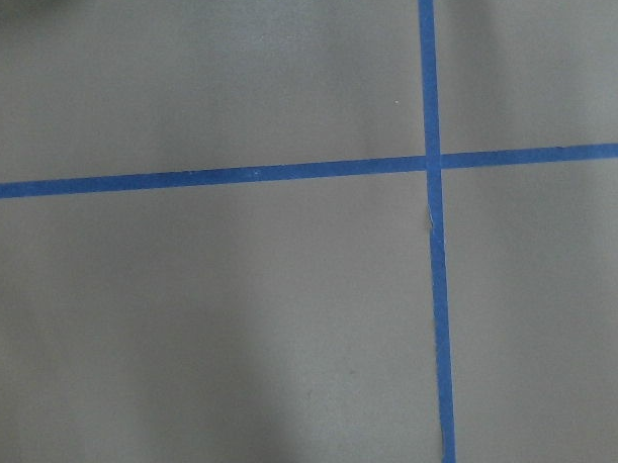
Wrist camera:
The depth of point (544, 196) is 0.317 meters.
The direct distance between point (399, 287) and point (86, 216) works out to 0.213 meters.
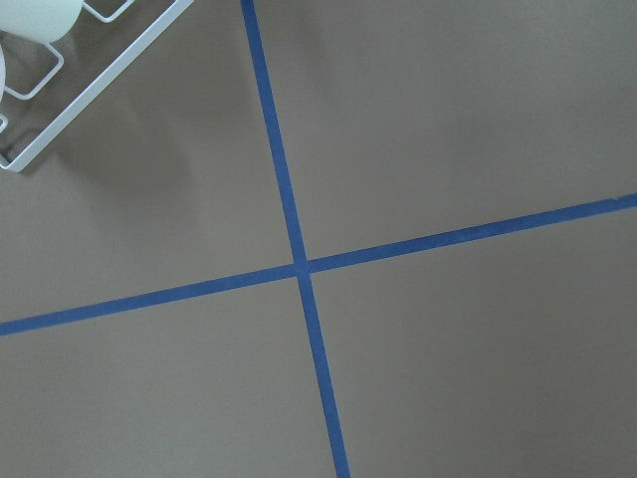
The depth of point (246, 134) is 0.356 meters.
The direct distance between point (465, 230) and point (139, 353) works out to 0.267 meters.
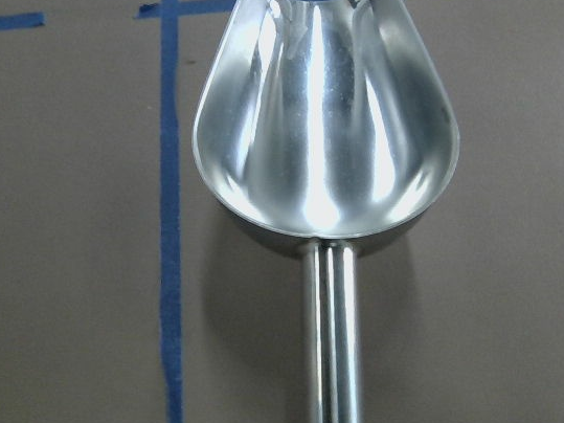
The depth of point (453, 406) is 0.211 meters.
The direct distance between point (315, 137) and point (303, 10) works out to 0.068 meters.
